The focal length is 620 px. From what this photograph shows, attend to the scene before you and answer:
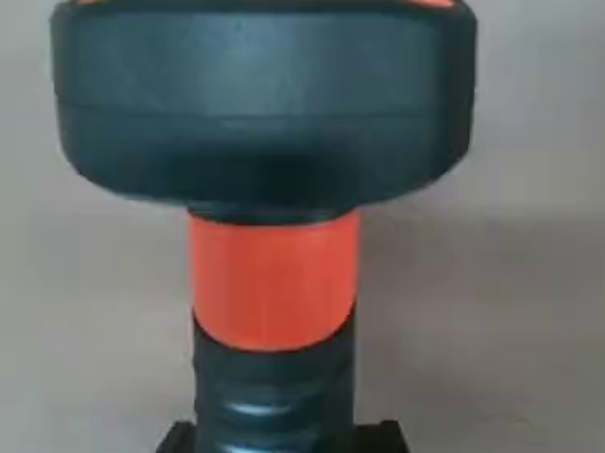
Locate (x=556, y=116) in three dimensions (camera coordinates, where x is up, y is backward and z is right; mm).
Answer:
(38, -209, 87)

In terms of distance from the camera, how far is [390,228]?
8.60 inches

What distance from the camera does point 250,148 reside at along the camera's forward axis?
0.240 ft

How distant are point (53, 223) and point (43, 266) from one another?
0.017 m

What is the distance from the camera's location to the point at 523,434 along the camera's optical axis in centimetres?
22.4

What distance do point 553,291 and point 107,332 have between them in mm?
165

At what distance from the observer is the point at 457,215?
0.709ft

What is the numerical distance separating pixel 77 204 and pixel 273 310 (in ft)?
0.519

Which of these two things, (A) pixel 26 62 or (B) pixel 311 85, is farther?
(A) pixel 26 62

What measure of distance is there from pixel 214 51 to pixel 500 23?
0.164 meters

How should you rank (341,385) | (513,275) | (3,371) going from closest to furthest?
(341,385)
(513,275)
(3,371)

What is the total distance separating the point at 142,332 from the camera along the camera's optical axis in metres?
0.231

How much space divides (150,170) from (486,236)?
6.42 inches

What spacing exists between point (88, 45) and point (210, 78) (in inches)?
0.65

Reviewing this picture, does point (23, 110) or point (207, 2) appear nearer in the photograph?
point (207, 2)

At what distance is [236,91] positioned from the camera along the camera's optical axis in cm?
7.1

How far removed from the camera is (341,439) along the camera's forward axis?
4.08 inches

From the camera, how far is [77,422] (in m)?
0.238

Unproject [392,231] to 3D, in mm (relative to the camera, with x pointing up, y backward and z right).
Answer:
(-2, -219, 32)

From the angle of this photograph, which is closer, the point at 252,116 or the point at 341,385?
the point at 252,116

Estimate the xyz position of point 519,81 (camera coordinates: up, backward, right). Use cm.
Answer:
(4.9, -20.9, 7.4)

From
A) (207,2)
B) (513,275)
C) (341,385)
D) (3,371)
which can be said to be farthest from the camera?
(3,371)

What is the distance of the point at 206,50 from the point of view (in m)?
0.071
